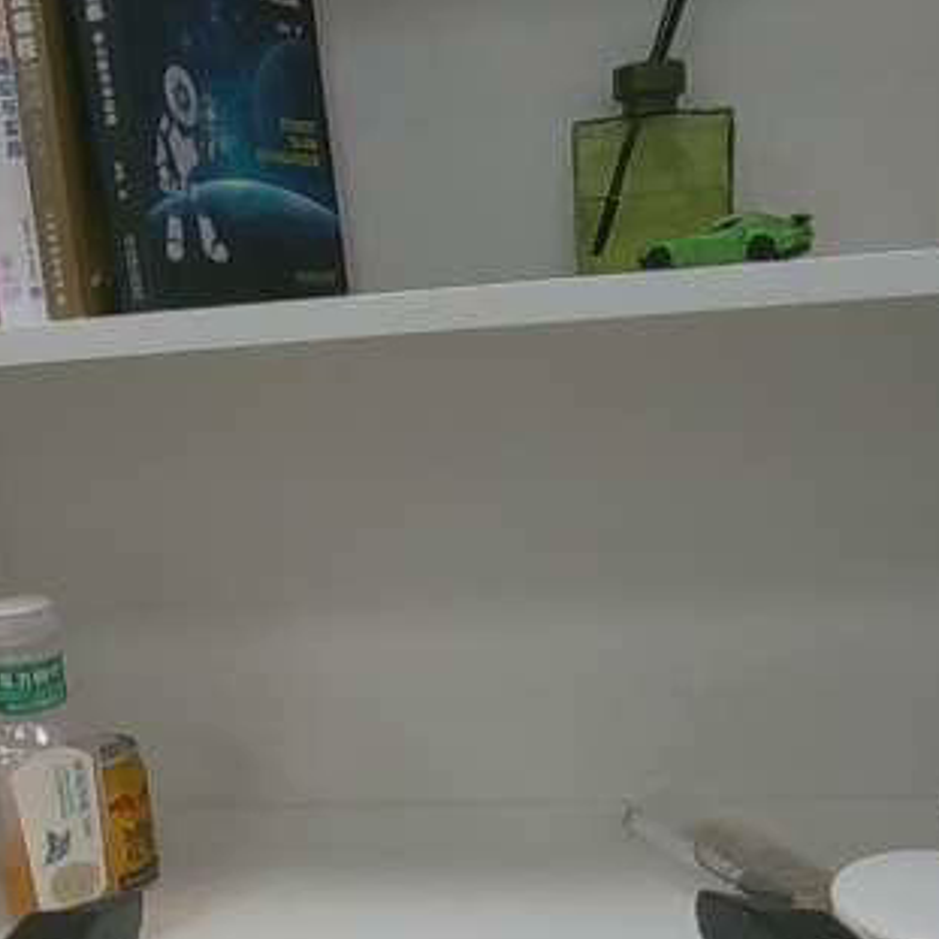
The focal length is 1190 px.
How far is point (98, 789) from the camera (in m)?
0.631
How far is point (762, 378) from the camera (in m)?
0.713
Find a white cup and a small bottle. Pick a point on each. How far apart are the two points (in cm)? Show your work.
White cup: at (916, 904), depth ≈ 45.3 cm
Small bottle: at (668, 188), depth ≈ 65.8 cm
Gap in the image plane ≈ 35.6 cm
Depth gap = 65.8 − 45.3 = 20.5 cm
Distance = √(gap in the image plane² + depth gap²) = √(35.6² + 20.5²) = 41.1 cm
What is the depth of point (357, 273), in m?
0.728
